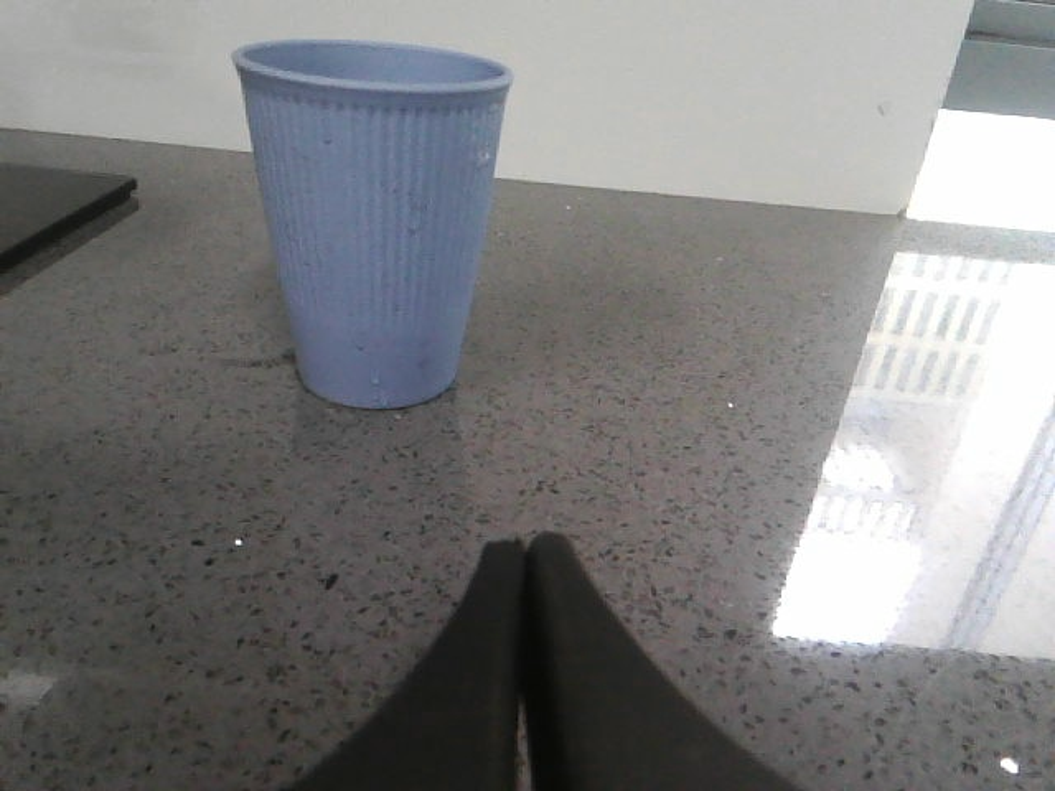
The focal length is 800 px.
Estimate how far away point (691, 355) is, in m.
0.34
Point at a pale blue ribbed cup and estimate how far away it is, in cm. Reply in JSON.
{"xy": [375, 135], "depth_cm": 21.9}
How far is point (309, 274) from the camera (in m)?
0.25
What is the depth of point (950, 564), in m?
0.23
